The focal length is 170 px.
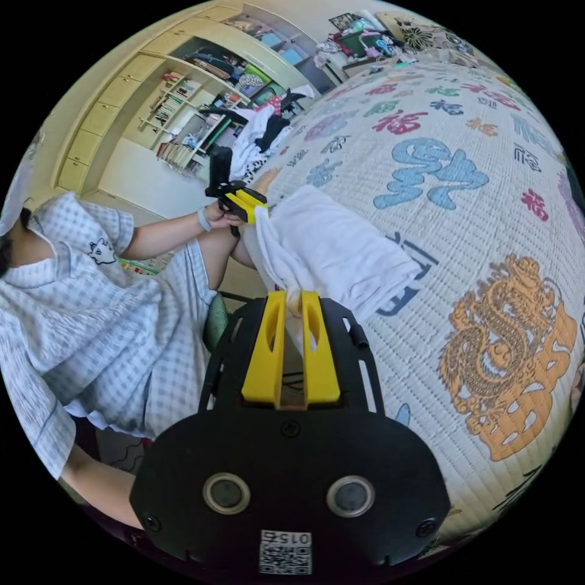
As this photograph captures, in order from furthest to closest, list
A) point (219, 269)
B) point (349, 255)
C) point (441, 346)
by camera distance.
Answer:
point (219, 269), point (349, 255), point (441, 346)

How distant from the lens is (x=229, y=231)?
1.699 feet

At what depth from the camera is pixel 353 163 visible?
231mm

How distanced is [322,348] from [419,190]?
0.220 m

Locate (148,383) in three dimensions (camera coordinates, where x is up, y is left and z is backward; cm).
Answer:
(-14.5, 23.9, -20.6)

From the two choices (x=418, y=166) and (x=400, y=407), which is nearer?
(x=400, y=407)

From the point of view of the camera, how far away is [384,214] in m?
0.176

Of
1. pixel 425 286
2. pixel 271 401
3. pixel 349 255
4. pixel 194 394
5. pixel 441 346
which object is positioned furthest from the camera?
pixel 194 394

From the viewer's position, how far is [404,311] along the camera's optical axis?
0.140 meters

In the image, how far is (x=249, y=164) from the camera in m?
0.535

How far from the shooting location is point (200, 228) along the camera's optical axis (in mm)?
383

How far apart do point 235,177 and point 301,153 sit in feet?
0.932

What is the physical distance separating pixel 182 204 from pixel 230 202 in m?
2.714

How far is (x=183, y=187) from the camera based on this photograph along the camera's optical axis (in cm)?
193.6

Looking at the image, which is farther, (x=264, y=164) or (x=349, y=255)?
(x=264, y=164)

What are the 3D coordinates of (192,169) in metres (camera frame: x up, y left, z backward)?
(1.651, 1.278, -1.645)

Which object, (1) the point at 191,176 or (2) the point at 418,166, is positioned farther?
(1) the point at 191,176

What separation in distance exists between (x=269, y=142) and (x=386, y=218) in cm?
63.7

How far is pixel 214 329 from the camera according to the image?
1.252 feet

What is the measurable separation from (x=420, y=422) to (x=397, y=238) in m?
0.182

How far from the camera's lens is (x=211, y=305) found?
1.378 ft

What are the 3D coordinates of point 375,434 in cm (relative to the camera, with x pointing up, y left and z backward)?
(-4.4, -2.7, -4.1)

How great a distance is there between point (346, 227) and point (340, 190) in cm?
9.8
